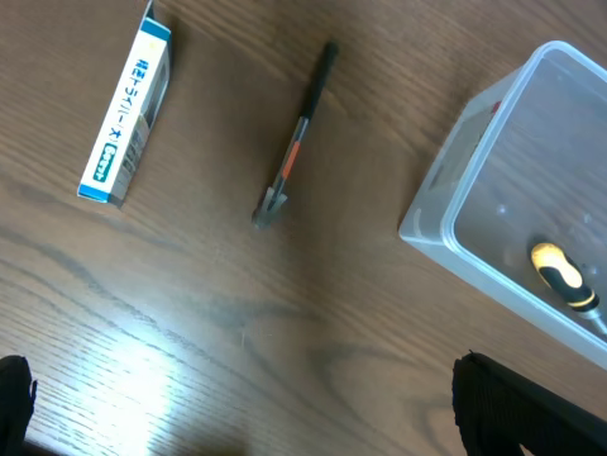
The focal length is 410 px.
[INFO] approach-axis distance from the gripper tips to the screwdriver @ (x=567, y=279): 25.6 centimetres
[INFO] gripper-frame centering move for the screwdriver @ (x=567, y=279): right 29.8 centimetres / down 14.1 centimetres
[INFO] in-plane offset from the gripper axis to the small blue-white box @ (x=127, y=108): left 8.9 centimetres / up 2.1 centimetres
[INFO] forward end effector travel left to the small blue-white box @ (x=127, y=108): 22.5 centimetres
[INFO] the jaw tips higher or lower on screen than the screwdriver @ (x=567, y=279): lower
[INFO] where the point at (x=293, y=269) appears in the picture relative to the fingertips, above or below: above
